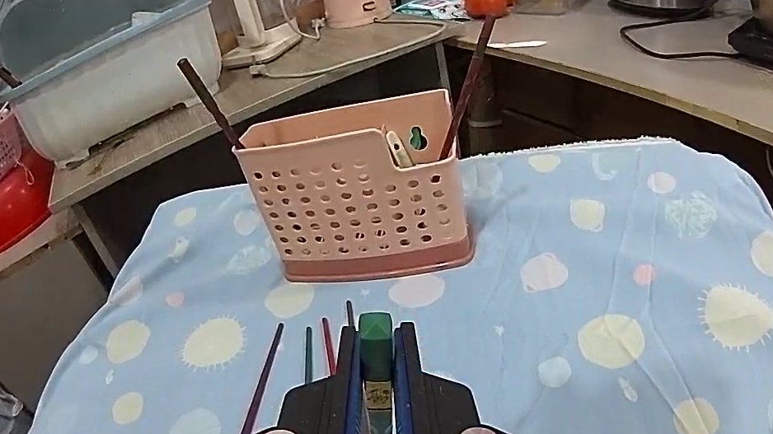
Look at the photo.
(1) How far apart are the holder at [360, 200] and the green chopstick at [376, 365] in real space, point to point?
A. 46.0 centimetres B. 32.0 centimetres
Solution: B
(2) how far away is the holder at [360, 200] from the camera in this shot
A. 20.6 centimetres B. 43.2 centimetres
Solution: B
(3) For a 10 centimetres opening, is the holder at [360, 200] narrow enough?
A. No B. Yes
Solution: A
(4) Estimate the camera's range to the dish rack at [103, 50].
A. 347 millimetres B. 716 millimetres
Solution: B
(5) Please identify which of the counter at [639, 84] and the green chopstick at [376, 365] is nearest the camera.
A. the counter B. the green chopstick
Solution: B
